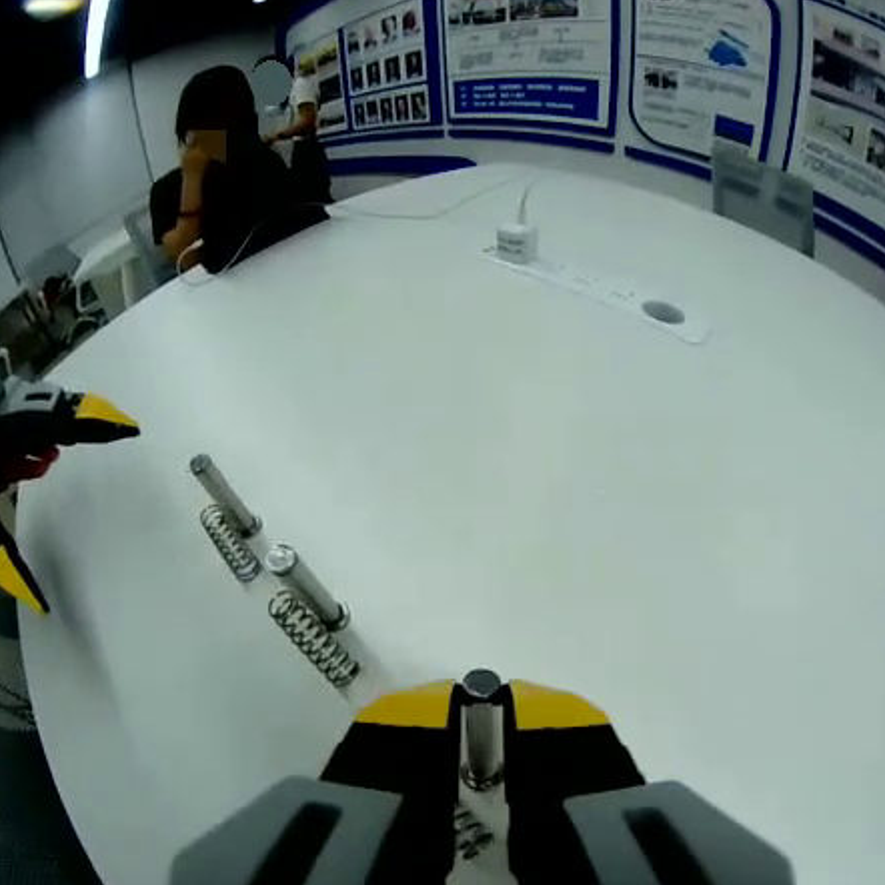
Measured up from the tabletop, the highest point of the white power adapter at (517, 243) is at 4cm.
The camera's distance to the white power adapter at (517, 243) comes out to 38cm.
